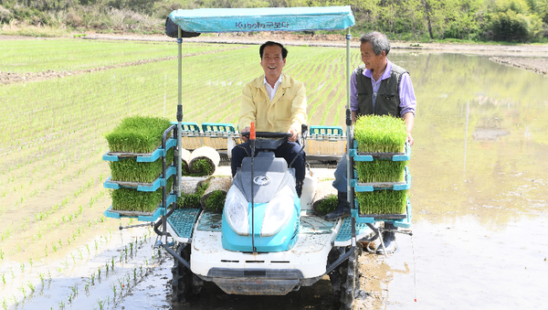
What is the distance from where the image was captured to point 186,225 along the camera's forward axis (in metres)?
4.67

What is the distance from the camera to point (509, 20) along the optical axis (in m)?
60.4

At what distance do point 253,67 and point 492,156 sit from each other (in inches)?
674

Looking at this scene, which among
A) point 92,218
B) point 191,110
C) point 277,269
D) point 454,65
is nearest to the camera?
point 277,269

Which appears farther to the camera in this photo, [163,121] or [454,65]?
[454,65]

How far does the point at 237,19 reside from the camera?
13.7 feet

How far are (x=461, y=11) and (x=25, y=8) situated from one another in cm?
5138

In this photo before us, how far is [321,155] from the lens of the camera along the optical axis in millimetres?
6902

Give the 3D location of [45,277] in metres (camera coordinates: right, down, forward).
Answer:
(-1.99, 1.07, 5.01)

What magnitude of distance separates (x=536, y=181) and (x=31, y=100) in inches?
481

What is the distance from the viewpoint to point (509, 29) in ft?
201

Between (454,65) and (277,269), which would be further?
(454,65)

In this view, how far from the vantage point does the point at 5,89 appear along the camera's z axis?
662 inches

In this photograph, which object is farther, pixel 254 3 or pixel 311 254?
pixel 254 3

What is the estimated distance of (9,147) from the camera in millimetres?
9852

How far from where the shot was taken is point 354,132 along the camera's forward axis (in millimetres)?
4266

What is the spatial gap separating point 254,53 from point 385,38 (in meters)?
29.8

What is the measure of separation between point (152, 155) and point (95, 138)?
7.10 meters

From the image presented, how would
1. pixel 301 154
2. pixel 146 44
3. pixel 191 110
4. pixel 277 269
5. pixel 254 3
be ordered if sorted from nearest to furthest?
pixel 277 269 → pixel 301 154 → pixel 191 110 → pixel 146 44 → pixel 254 3

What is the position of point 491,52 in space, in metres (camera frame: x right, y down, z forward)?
(17.96, -8.43, 47.41)

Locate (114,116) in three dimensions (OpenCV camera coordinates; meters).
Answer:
(-3.63, -0.87, 13.11)

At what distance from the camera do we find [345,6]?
4.40m

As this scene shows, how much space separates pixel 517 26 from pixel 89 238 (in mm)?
62814
